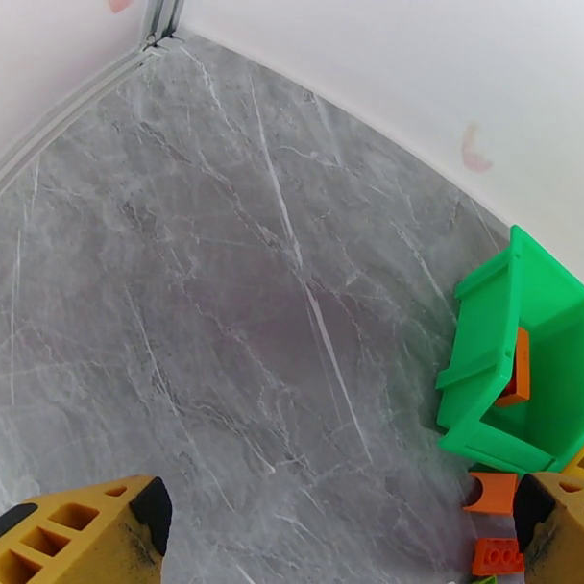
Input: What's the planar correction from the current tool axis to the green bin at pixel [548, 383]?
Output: Right: 186 millimetres / down: 131 millimetres
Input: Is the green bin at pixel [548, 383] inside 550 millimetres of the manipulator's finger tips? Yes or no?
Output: Yes
